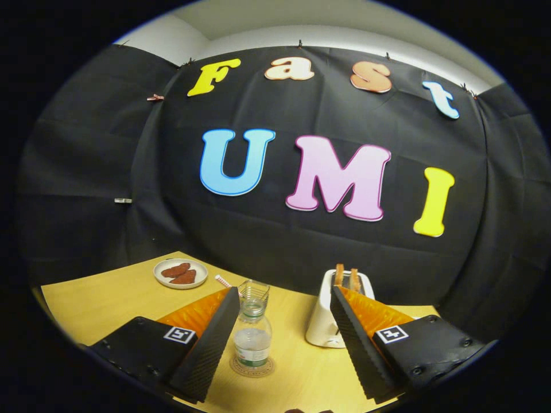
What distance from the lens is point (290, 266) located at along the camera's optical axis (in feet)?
2.201

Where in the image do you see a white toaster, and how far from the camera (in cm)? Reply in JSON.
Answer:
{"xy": [325, 320], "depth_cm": 29.3}

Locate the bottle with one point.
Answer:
(252, 338)

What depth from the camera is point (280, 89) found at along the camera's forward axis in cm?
67.2

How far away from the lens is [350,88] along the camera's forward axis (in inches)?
23.38

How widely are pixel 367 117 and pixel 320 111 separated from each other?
18.5cm

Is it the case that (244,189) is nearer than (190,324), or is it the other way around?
(190,324)

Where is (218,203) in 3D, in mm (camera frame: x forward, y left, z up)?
(749, 233, 16)

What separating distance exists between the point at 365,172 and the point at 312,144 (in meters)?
0.219

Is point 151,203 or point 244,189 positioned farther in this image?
point 151,203

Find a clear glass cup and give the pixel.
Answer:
(253, 291)

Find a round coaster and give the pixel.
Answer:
(252, 367)

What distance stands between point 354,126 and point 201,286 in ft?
2.795

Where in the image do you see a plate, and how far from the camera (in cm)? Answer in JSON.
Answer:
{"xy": [181, 273], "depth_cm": 56.9}

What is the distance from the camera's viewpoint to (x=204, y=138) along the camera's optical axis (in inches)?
30.17

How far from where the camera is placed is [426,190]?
530 mm

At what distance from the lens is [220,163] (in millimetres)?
740

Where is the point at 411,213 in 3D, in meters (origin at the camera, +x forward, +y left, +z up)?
(0.549, -0.486, -0.024)

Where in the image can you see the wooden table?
[100, 304]

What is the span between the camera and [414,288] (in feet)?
1.768

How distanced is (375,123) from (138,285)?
42.05 inches

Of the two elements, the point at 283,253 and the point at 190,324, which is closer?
the point at 190,324

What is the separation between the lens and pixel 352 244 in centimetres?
60.6
